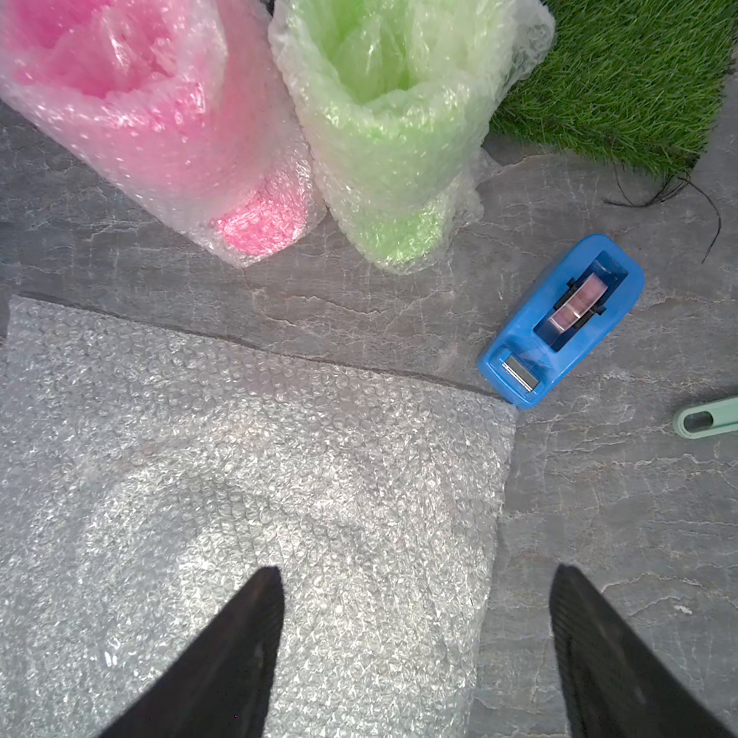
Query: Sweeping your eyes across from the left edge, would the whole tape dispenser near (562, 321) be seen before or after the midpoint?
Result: After.
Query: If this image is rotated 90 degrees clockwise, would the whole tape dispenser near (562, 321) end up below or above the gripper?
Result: Below.
